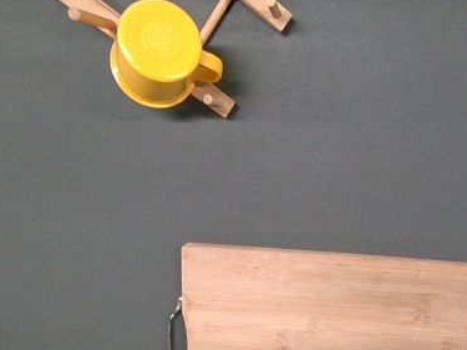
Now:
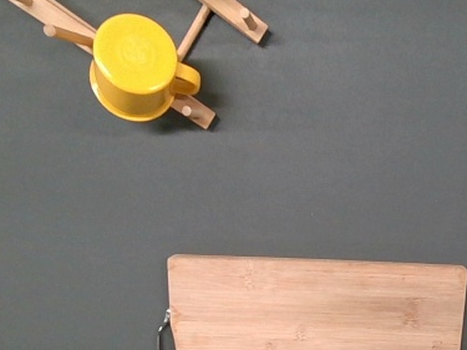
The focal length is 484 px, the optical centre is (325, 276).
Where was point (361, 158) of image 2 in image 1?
[380, 153]
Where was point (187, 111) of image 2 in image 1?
[208, 99]
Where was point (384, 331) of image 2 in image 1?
[395, 326]
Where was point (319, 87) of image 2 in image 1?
[341, 79]
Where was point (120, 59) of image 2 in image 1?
[144, 45]
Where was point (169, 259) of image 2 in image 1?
[184, 247]
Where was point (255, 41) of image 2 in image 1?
[278, 29]
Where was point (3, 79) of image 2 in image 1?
[18, 58]
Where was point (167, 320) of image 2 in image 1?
[179, 308]
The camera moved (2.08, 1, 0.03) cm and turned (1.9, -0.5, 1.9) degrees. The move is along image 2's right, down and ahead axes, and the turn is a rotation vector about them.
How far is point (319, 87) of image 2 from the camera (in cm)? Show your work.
Match in image 1: (341, 79)
Lens distortion: small
With the camera's turn undone = (341, 79) rotated by (-1.9, 0.5, -1.9) degrees = (339, 97)
Shift in x = 339 - 319 = 20 px
Pixels from centre = 339 - 325 = 14 px
Depth = (focal length * move right - pixels from centre * move ahead) / shift = (484 * 2.08 - 14 * 0.03) / 20 = (1006.72 - 0.42) / 20 = 1006.3 / 20 = 50.3 cm
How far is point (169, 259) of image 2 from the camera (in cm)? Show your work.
Match in image 1: (184, 247)
Lens distortion: small
With the camera's turn undone = (184, 247) rotated by (-1.9, 0.5, -1.9) degrees = (188, 268)
Shift in x = 188 - 169 = 19 px
Pixels from centre = 188 - 325 = -137 px
Depth = (focal length * move right - pixels from centre * move ahead) / shift = (484 * 2.08 - (-137) * 0.03) / 19 = (1006.72 - (-4.11)) / 19 = 1010.83 / 19 = 53.2 cm
